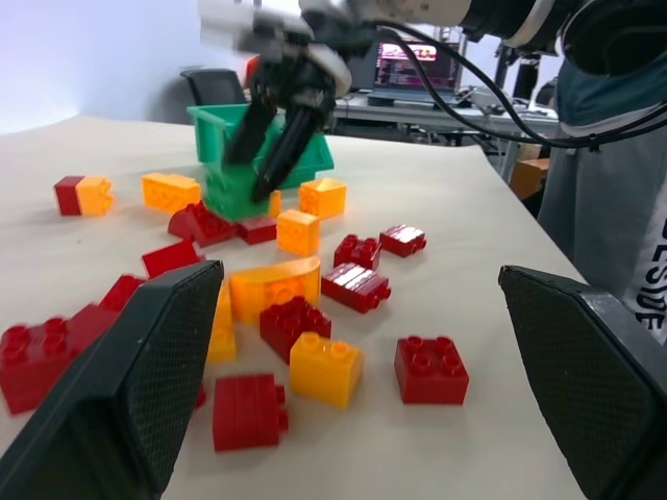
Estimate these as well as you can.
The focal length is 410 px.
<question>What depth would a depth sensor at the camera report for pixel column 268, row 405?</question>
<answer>About 16.8 cm</answer>
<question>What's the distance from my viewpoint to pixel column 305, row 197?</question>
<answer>About 39.5 cm</answer>
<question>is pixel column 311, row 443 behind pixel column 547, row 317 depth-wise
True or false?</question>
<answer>True</answer>
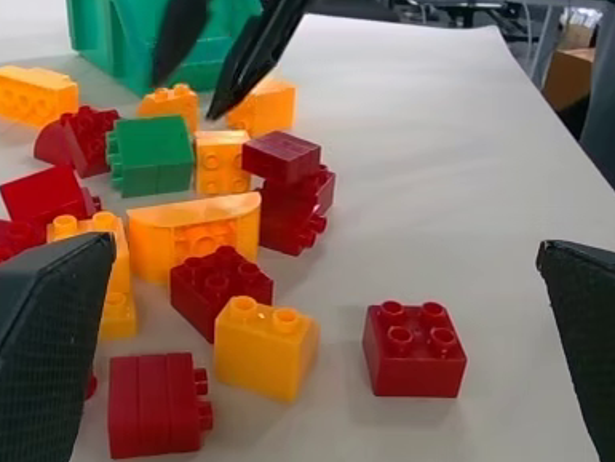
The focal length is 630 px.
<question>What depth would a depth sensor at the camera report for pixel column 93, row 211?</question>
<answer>About 26.2 cm</answer>
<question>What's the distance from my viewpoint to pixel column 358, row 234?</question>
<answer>About 30.8 cm</answer>
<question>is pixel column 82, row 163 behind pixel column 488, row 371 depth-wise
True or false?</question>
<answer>True</answer>
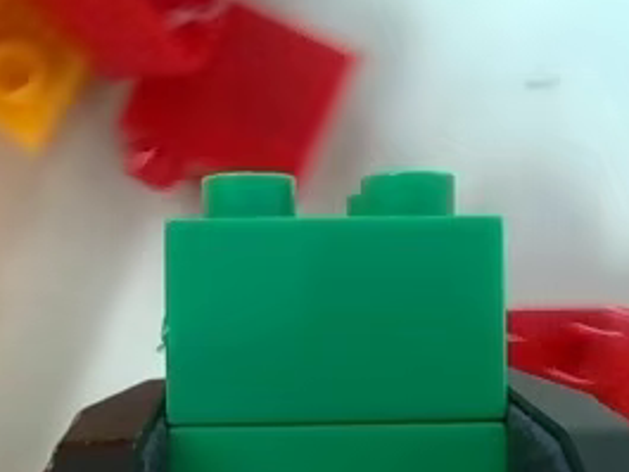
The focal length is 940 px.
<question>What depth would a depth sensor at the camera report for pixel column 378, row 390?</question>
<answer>About 8.8 cm</answer>
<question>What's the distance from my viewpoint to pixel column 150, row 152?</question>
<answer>About 14.1 cm</answer>
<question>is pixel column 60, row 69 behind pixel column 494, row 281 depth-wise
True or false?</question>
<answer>True</answer>
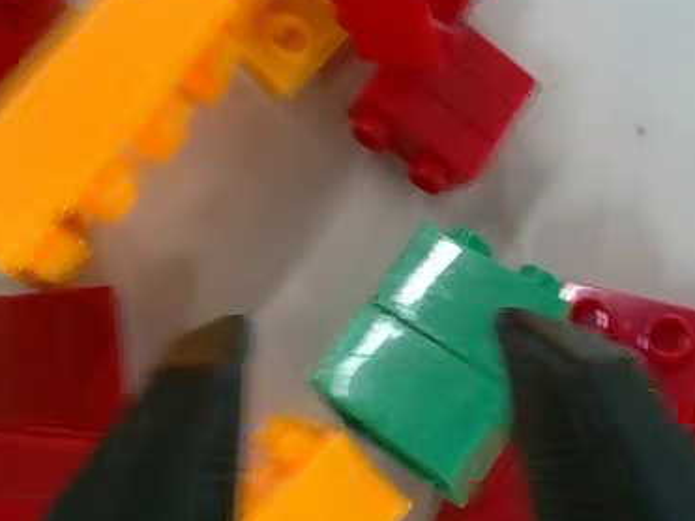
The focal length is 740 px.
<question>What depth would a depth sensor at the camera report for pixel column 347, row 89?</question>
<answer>About 15.5 cm</answer>
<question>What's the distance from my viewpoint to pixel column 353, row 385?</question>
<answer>About 12.3 cm</answer>
